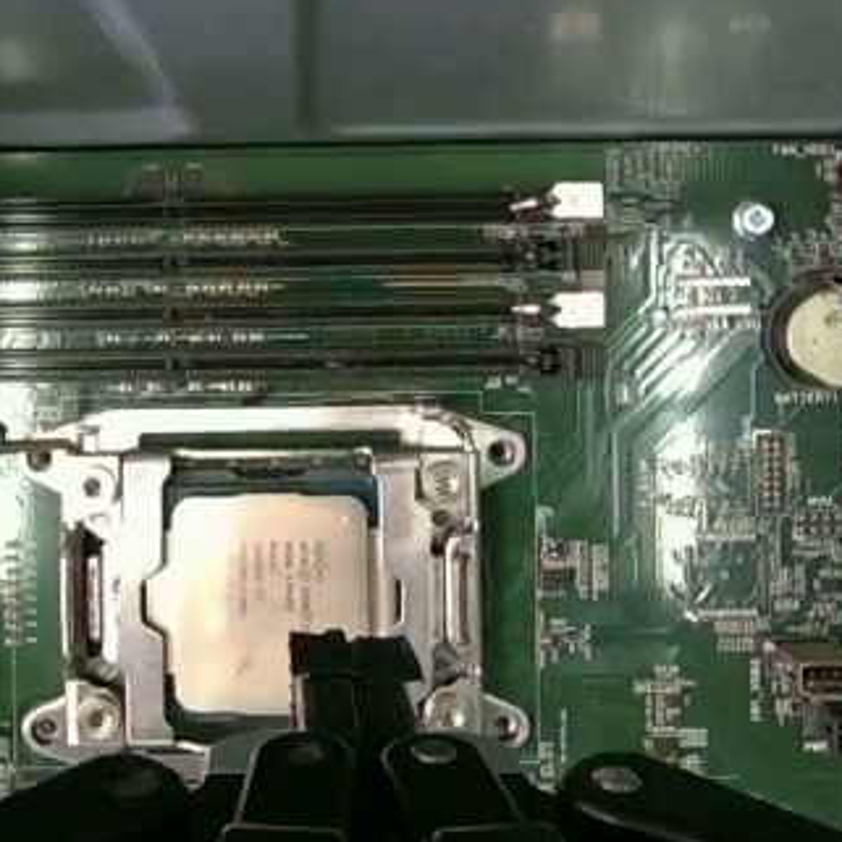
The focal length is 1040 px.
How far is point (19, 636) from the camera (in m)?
0.212
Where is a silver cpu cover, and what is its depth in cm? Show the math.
Location: (226, 528)
Endpoints: (64, 587), (478, 580)
Size in pixels = sqrt((478 - 64)**2 + (587 - 580)**2) = 414 px
Actual size ~ 8.2 cm
Depth = focal length * actual size / size in pixels = 1040 * 8.2 / 414 = 20.6 cm
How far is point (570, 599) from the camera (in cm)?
21.0
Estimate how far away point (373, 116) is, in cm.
19.3
